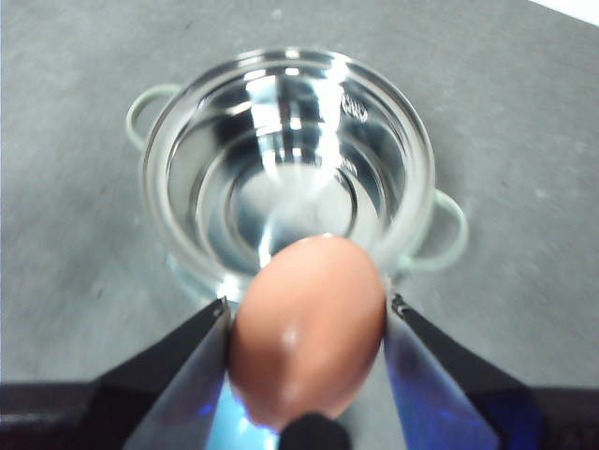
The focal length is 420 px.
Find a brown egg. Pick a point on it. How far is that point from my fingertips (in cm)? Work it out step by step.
Where the fingertips would meet: pixel (306, 305), depth ≈ 13.4 cm
Brown egg: pixel (309, 325), depth ≈ 10.8 cm
Forward = object depth - fingertip depth = 10.8 - 13.4 = -2.6 cm
Right of the fingertips ≈ 0.1 cm
Down from the fingertips ≈ 0.0 cm
Distance = sqrt(forward^2 + right^2 + down^2) = sqrt((-2.6)^2 + 0.1^2 + 0.0^2) = 2.6 cm
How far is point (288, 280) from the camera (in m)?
0.12
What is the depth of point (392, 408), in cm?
40.0
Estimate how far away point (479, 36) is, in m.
0.56
